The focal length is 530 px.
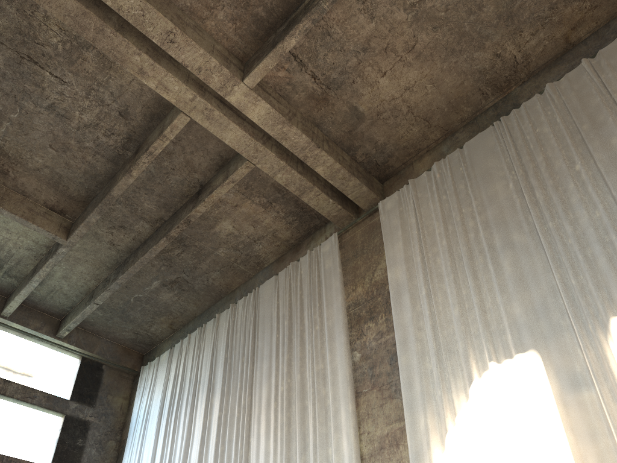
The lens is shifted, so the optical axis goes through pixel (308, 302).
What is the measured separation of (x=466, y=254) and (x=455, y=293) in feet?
2.17

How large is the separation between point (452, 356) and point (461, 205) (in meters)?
2.69

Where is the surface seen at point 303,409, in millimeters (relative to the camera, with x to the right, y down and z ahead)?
(-90, 1864, 9323)

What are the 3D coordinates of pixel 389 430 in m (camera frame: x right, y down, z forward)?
(1.22, 1.91, 7.95)

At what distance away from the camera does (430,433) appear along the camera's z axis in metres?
7.17

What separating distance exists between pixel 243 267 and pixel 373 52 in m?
5.90

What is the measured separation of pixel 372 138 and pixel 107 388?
1012 centimetres

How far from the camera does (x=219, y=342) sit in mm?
12557

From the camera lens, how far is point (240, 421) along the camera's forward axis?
10.6 metres

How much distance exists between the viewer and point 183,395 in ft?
41.6

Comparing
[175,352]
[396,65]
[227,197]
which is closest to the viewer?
[396,65]

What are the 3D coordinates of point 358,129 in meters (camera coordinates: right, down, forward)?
(0.92, -3.20, 9.79)

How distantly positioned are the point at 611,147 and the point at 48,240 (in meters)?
11.1

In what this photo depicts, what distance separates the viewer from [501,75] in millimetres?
8967

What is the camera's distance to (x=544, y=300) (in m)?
6.80

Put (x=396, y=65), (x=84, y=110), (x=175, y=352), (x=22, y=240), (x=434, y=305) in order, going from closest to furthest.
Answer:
(x=434, y=305) → (x=396, y=65) → (x=84, y=110) → (x=22, y=240) → (x=175, y=352)

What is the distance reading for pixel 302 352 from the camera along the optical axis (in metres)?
10.0

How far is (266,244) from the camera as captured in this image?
12.2 meters

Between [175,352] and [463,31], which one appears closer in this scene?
[463,31]

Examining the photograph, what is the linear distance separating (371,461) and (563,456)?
2901mm

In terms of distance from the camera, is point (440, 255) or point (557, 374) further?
point (440, 255)

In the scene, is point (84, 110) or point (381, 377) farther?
point (84, 110)

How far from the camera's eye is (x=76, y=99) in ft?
30.3
